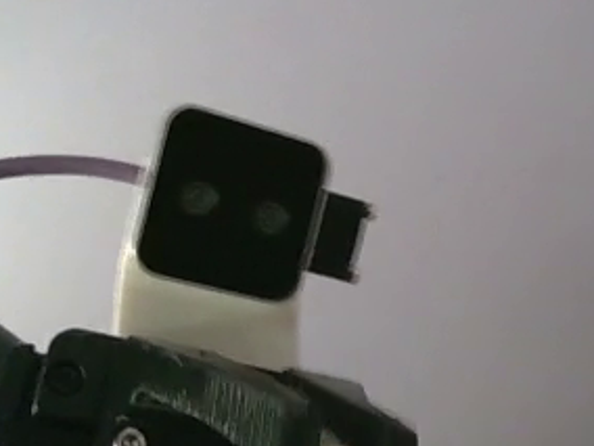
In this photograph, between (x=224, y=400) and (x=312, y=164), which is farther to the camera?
(x=312, y=164)

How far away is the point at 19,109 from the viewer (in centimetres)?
68.2

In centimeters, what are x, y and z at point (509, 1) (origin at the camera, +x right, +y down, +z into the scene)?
(18.4, -19.1, 71.1)

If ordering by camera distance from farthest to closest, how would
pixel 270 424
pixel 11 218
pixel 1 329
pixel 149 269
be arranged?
pixel 11 218 → pixel 1 329 → pixel 149 269 → pixel 270 424

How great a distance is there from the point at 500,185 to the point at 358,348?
0.616ft

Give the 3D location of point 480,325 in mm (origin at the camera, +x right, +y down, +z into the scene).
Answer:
(159, 89, 694)

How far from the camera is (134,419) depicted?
16.8cm

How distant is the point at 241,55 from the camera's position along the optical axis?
0.695m

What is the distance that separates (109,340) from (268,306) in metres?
0.040

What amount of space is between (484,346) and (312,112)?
0.247 m

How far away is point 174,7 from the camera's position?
0.694 meters

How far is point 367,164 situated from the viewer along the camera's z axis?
2.287ft

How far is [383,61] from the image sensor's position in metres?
0.703

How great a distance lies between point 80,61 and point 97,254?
15.3 cm

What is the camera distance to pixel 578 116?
709 mm

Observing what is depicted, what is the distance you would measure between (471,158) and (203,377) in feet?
1.918

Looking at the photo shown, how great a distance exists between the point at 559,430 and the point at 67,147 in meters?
0.478

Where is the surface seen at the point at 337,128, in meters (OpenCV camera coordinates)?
(0.036, -0.078, 0.697)

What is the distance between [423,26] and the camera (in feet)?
2.317

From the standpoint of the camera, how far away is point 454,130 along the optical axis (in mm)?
702

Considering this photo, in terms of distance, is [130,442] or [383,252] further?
[383,252]

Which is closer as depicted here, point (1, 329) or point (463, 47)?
point (1, 329)

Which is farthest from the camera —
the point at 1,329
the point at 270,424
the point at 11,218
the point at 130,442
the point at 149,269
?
the point at 11,218
